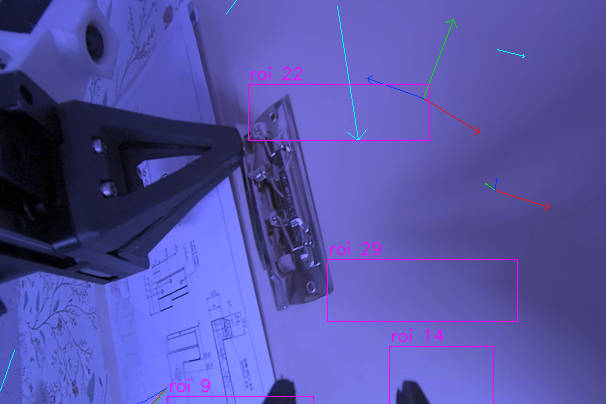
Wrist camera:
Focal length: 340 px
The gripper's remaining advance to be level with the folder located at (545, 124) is 2.0 inches.
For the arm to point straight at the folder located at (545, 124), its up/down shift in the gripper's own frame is 2.4 inches up.
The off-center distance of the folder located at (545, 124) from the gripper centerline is 2.7 inches to the right.
